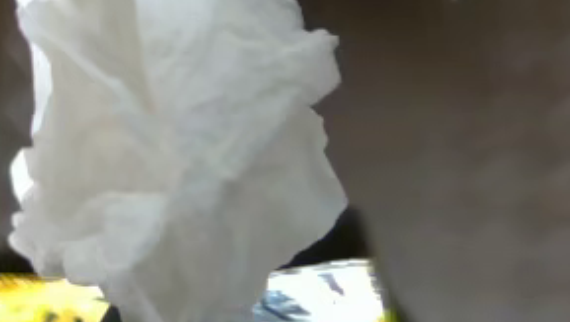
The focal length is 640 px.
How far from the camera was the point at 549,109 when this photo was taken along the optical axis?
0.597 feet

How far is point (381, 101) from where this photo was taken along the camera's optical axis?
0.593ft

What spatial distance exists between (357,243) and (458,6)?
6.9cm

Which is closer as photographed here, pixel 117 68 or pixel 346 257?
pixel 117 68

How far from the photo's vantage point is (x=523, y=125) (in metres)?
0.182

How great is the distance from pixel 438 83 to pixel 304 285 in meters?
0.064

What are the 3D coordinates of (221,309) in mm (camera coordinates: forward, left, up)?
(89, 9, -20)

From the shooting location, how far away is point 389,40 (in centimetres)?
17.9

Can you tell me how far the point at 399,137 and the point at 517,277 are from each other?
1.87 inches

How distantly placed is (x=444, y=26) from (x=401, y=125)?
0.094 feet

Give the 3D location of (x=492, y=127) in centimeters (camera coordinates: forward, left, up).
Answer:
(18.2, -5.4, 0.9)

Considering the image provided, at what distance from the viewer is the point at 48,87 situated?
0.099 meters

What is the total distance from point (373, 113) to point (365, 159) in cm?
1.3

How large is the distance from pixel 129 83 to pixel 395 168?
3.97 inches

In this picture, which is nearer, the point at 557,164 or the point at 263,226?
the point at 263,226

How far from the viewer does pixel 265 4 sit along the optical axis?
0.343ft

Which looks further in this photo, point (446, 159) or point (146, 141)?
point (446, 159)

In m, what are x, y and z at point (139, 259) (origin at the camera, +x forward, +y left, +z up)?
(0.084, 0.019, -0.013)

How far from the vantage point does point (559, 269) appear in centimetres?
18.6

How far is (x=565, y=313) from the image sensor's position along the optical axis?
18.7cm

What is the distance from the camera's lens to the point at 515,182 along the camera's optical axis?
0.184 metres
